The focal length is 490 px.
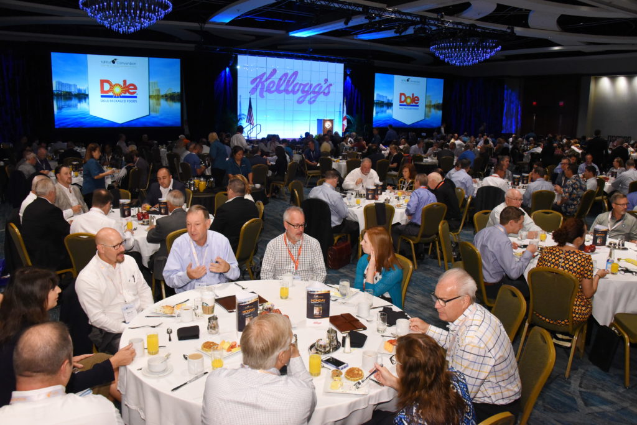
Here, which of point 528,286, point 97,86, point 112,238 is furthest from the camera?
point 97,86

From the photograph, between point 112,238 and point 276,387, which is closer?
point 276,387

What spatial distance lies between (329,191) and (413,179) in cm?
303

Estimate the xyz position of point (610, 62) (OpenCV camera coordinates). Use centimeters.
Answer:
(1209, -621, 2038)

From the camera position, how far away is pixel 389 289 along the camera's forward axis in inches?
155

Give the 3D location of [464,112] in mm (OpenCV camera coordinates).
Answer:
(7695, -5228, 25844)

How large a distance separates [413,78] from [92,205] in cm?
2119

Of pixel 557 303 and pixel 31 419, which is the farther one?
pixel 557 303

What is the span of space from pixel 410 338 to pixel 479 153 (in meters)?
13.5

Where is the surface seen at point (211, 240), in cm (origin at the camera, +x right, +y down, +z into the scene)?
(-93, 24, 427)

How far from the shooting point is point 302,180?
1465 centimetres

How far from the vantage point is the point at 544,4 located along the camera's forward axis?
36.7 feet

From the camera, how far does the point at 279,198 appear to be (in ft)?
38.5

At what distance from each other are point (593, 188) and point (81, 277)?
350 inches

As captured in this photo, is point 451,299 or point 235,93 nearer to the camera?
point 451,299

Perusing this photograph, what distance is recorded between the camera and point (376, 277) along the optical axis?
397 centimetres

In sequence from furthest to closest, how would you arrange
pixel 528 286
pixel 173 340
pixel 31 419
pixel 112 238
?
1. pixel 528 286
2. pixel 112 238
3. pixel 173 340
4. pixel 31 419

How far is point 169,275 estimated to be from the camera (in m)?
4.07

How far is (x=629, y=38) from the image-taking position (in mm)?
15836

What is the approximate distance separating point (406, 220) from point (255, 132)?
41.9 ft

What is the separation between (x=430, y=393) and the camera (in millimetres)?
2020

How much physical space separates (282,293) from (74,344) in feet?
4.88

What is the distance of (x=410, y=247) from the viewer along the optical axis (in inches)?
295
